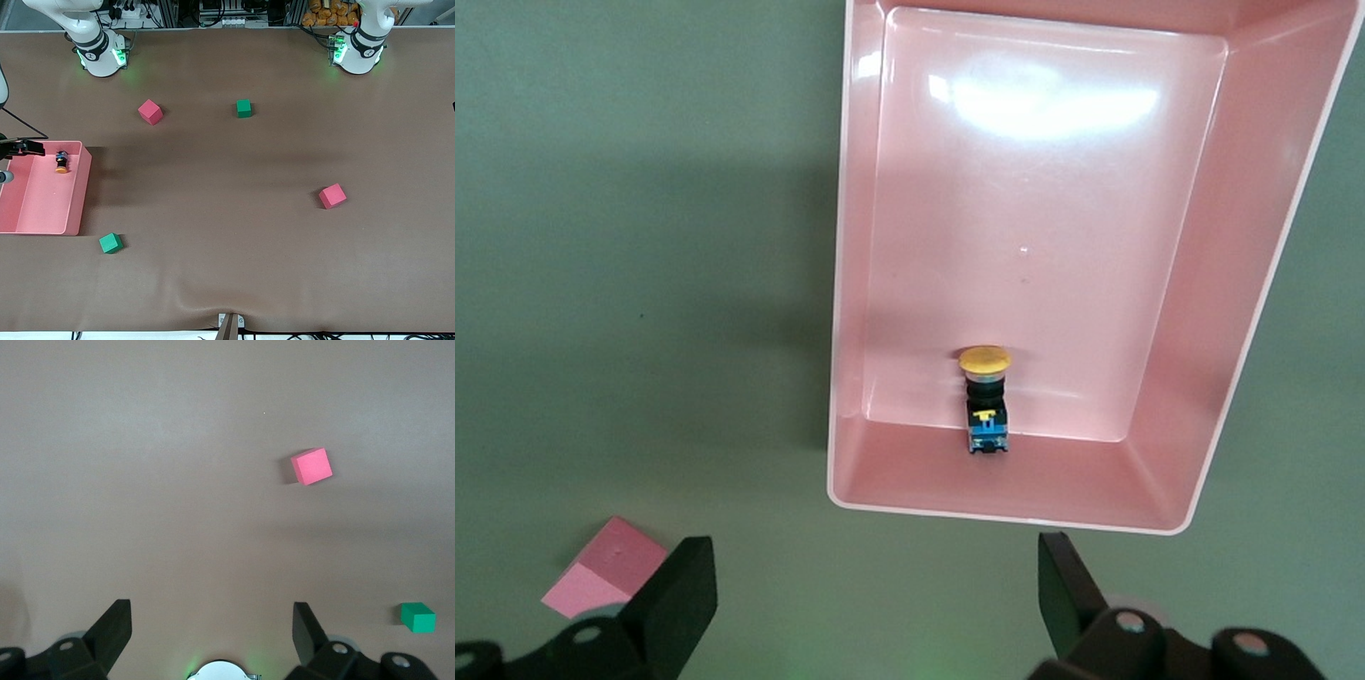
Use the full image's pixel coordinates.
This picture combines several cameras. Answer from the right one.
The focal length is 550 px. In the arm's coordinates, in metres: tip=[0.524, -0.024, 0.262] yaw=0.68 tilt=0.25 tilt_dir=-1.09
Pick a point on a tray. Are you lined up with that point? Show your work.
Tray: at (841, 284)
Spot straight below the gripper: (911, 296)
Offset right in the image ~ -0.036 m
Offset up in the image ~ 0.034 m
Image right, in the arm's axes = (cos(yaw), sin(yaw)) = (cos(0.68), sin(0.68)) = (0.778, 0.629)
Image up, in the arm's axes = (-sin(yaw), cos(yaw)) = (-0.629, 0.778)
Move = offset right * image right + offset up * image up = -0.036 * (0.778, 0.629) + 0.034 * (-0.629, 0.778) = (-0.049, 0.004) m
Target = tip + move = (0.524, -0.024) + (-0.049, 0.004) = (0.475, -0.020) m
Distance to move = sqrt((-0.049)**2 + 0.004**2) = 0.049 m
Lined up (within 0.02 m)? 0.049 >= 0.02, so no
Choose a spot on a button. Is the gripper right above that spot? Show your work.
Button: at (984, 403)
Spot straight below the gripper: (911, 296)
Offset right in the image ~ 0.054 m
Offset up in the image ~ -0.073 m
Image right, in the arm's axes = (cos(yaw), sin(yaw)) = (cos(0.68), sin(0.68)) = (0.778, 0.629)
Image up, in the arm's axes = (-sin(yaw), cos(yaw)) = (-0.629, 0.778)
Move = offset right * image right + offset up * image up = 0.054 * (0.778, 0.629) + (-0.073) * (-0.629, 0.778) = (0.088, -0.023) m
Target = tip + move = (0.524, -0.024) + (0.088, -0.023) = (0.612, -0.047) m
Distance to move = sqrt(0.088**2 + (-0.023)**2) = 0.091 m
Lined up (within 0.02 m)? 0.091 >= 0.02, so no
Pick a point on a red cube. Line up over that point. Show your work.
Red cube: at (604, 565)
Spot straight below the gripper: (911, 296)
Offset right in the image ~ -0.259 m
Offset up in the image ~ -0.222 m
Image right, in the arm's axes = (cos(yaw), sin(yaw)) = (cos(0.68), sin(0.68)) = (0.778, 0.629)
Image up, in the arm's axes = (-sin(yaw), cos(yaw)) = (-0.629, 0.778)
Move = offset right * image right + offset up * image up = -0.259 * (0.778, 0.629) + (-0.222) * (-0.629, 0.778) = (-0.062, -0.336) m
Target = tip + move = (0.524, -0.024) + (-0.062, -0.336) = (0.462, -0.360) m
Distance to move = sqrt((-0.062)**2 + (-0.336)**2) = 0.342 m
Lined up before moving (within 0.02 m)? 0.342 >= 0.02, so no
